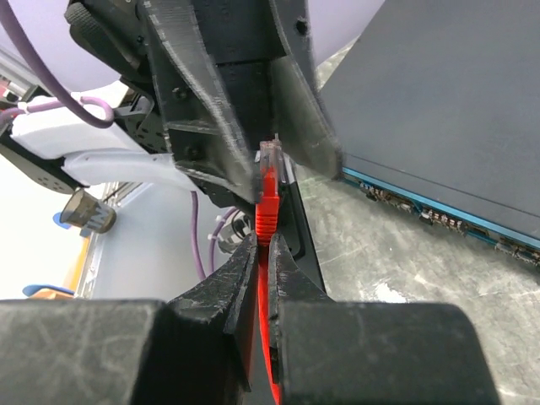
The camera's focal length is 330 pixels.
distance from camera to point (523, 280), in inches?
10.0 inches
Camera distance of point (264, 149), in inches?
5.4 inches
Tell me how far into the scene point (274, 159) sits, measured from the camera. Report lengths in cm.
13.6 centimetres
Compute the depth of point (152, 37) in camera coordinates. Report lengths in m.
0.150 metres
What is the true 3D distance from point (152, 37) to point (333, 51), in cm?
53.0 centimetres
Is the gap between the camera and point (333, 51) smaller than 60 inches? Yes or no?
yes
